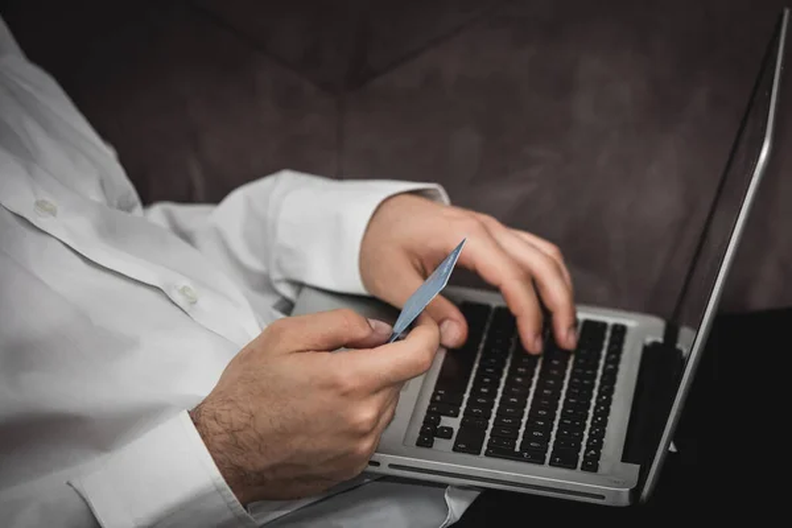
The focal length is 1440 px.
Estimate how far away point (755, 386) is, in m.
0.845
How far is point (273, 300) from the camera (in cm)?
91.8
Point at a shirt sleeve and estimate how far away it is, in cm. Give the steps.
Pixel: (288, 229)
Endpoints: (153, 221), (446, 202)
Size in pixels = sqrt((446 - 153)**2 + (221 - 202)**2) = 294 px
Actual size ~ 18.2 cm
Distance = focal length * actual size / size in pixels = 1440 * 18.2 / 294 = 89.1 cm
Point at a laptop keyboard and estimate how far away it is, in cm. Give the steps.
Pixel: (526, 392)
Endpoints: (433, 397), (613, 390)
Size in pixels = sqrt((613 - 433)**2 + (397 - 390)**2) = 180 px
Actual size ~ 9.8 cm
Distance = focal length * actual size / size in pixels = 1440 * 9.8 / 180 = 78.4 cm
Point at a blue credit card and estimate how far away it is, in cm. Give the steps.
Pixel: (425, 293)
Endpoints: (388, 342), (466, 239)
Size in pixels = sqrt((466 - 388)**2 + (342 - 239)**2) = 129 px
Actual size ~ 6.0 cm
Distance = focal length * actual size / size in pixels = 1440 * 6.0 / 129 = 67.0 cm
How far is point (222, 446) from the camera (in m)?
0.713
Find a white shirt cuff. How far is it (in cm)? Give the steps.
Pixel: (333, 230)
Endpoints: (273, 272), (438, 185)
Size in pixels = sqrt((438 - 273)**2 + (272 - 185)**2) = 187 px
Actual size ~ 11.3 cm
Distance = focal length * actual size / size in pixels = 1440 * 11.3 / 187 = 87.0 cm
